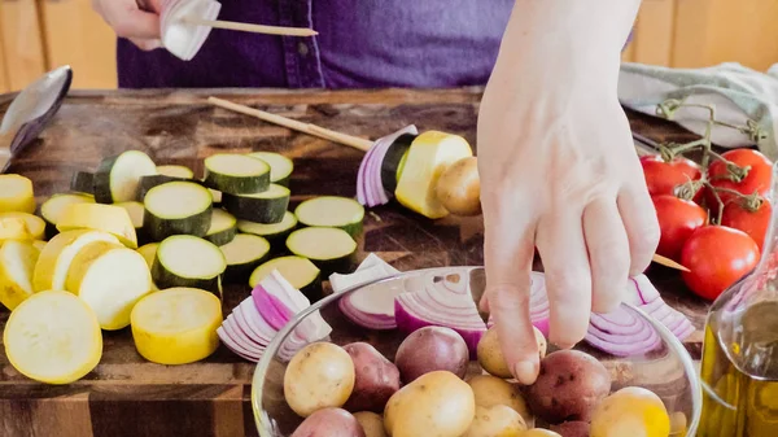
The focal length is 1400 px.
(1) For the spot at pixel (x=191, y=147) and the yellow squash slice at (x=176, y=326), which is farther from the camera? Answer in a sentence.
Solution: It's the spot at pixel (x=191, y=147).
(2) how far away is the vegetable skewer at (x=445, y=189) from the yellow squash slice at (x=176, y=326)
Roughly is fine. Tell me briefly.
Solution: 20 centimeters
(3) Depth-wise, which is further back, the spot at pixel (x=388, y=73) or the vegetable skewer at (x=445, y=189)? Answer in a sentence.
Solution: The more distant is the spot at pixel (x=388, y=73).
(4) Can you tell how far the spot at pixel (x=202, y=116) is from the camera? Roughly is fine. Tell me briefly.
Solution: About 103 centimeters from the camera.
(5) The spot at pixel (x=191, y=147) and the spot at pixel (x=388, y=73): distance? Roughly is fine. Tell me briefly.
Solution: Roughly 18 centimeters.
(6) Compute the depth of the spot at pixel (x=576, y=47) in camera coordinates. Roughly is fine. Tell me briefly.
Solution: 61 centimeters from the camera.
